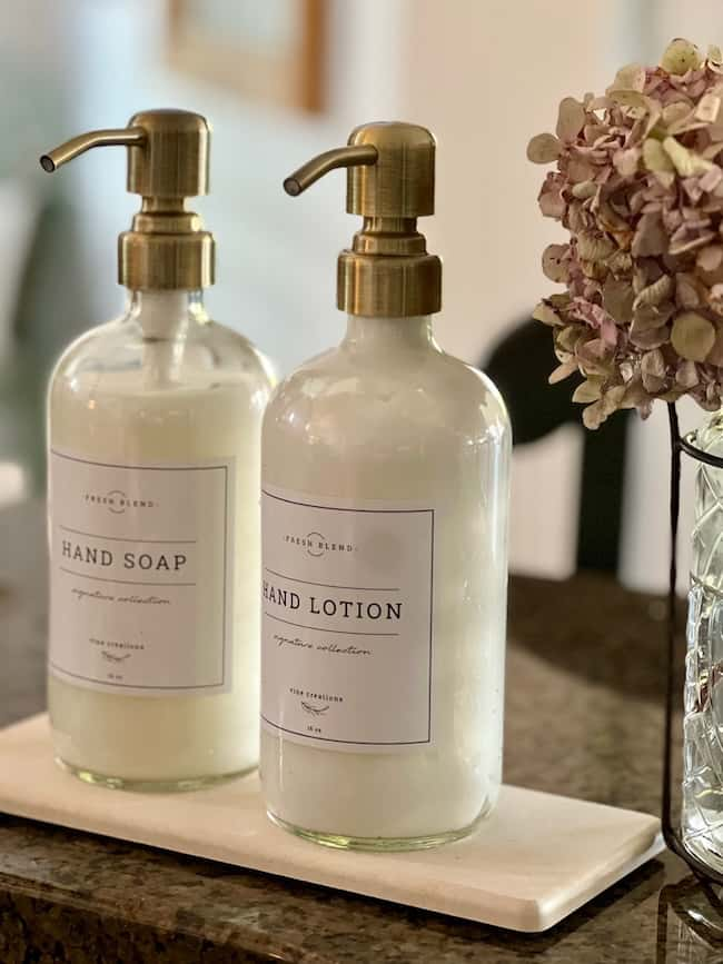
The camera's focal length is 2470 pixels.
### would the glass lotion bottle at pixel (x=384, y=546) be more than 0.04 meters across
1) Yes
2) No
1

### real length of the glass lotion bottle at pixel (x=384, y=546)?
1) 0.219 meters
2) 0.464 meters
1

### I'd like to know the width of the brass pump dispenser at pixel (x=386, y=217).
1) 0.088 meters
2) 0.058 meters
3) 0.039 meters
2

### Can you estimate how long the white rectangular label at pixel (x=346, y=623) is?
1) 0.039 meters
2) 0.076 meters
2

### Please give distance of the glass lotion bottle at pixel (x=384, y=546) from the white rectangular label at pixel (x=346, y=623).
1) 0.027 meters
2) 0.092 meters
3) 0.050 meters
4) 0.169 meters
1

